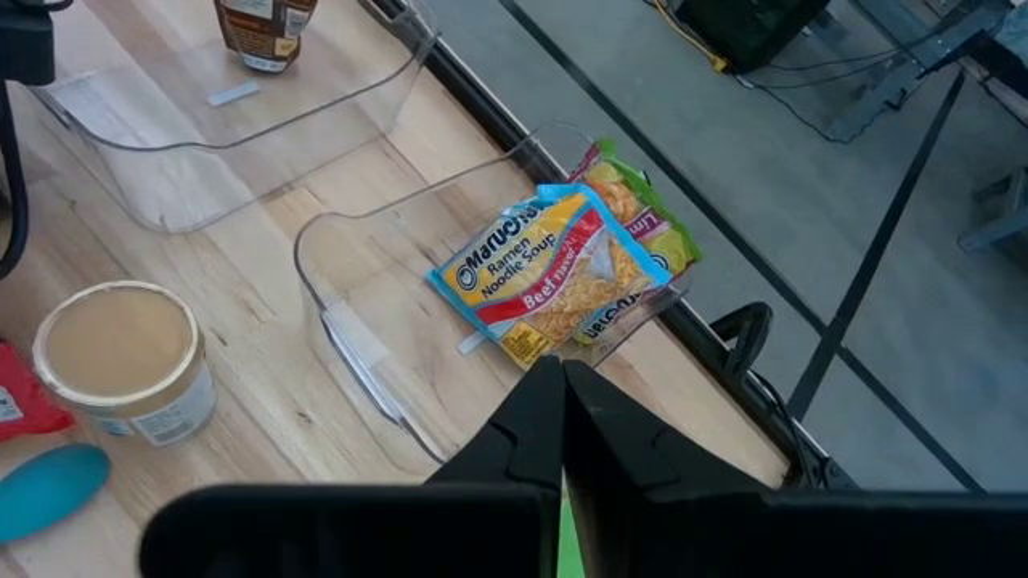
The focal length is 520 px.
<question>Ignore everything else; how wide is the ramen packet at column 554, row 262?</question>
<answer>Roughly 12.9 centimeters.</answer>
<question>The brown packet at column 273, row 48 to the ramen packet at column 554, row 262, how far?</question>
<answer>Roughly 29.6 centimeters.</answer>
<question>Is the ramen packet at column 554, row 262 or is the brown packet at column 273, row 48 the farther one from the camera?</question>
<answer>The brown packet.</answer>
